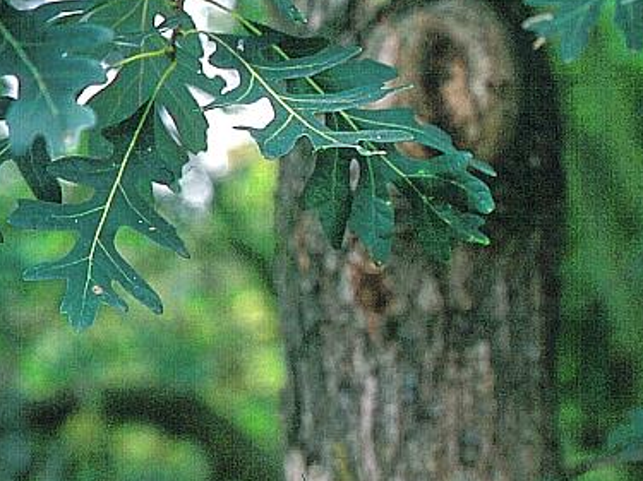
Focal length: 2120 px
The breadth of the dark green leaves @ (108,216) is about 0.3 feet.
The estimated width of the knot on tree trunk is 0.3 feet.
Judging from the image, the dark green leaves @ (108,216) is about 0.5 feet long.
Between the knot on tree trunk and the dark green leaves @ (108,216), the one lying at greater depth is the knot on tree trunk.
